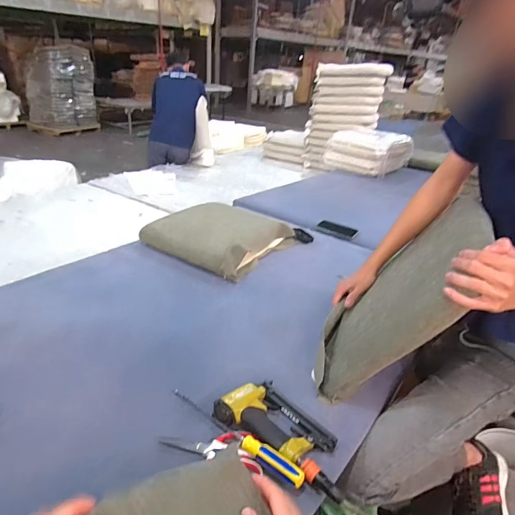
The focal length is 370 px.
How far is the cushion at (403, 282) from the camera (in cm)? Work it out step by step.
Edge pixels: (315, 386), (491, 227)
True size ≈ 48.4 cm
Apparent size = sqrt((491 - 315)^2 + (386 - 227)^2) = 237 px
Depth = focal length * true size / apparent size = 370 * 48.4 / 237 = 75.6 cm
